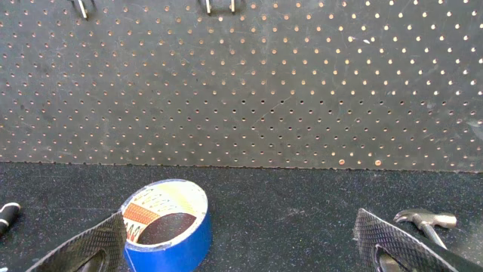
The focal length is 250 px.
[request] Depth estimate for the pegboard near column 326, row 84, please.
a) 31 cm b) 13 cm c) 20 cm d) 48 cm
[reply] a) 31 cm
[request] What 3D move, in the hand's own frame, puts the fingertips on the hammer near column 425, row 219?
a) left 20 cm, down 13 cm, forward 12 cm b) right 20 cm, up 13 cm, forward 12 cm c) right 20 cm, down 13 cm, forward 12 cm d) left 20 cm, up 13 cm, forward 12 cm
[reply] c) right 20 cm, down 13 cm, forward 12 cm
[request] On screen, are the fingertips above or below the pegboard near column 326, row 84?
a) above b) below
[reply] b) below
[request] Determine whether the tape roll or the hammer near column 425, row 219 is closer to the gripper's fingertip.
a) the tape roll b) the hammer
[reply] a) the tape roll
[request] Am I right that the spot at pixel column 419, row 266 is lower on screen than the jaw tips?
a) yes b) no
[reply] a) yes
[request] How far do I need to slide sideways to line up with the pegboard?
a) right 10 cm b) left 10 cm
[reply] a) right 10 cm
